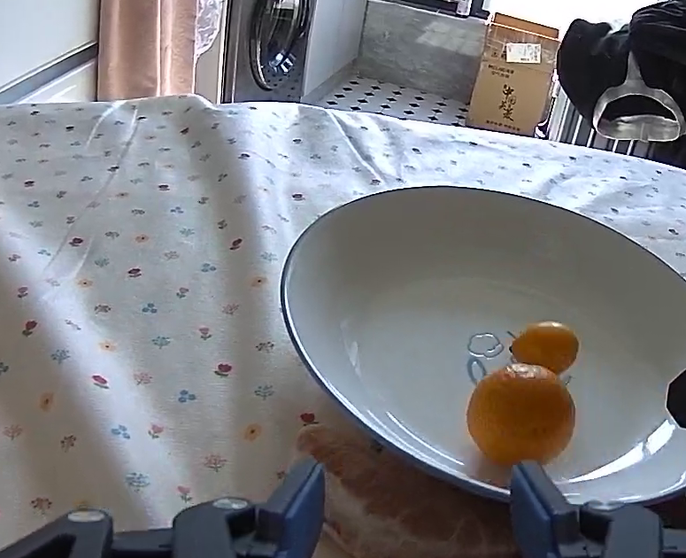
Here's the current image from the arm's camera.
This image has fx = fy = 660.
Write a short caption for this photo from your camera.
Orange fruits in a white dish on a floral tablecloth

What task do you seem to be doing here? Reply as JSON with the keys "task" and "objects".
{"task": "picking up or placing fruit in a dish", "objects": ["orange fruits", "white dish"]}

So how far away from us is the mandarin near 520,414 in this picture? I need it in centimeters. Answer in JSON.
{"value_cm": 21.1}

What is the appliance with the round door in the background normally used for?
Washing clothes

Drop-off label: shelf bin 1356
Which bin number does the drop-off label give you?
1356

